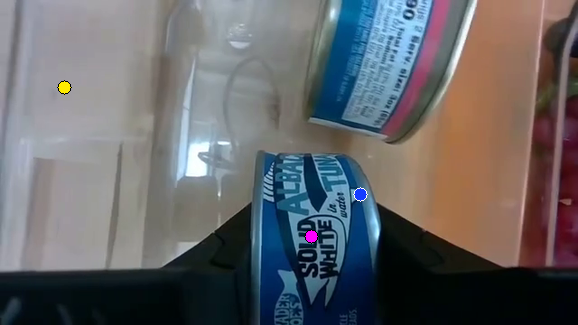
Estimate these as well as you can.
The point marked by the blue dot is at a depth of 8.1 cm.
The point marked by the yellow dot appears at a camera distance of 16.1 cm.
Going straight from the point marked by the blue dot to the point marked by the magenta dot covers 1.9 cm.
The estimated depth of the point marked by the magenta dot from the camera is 7.3 cm.
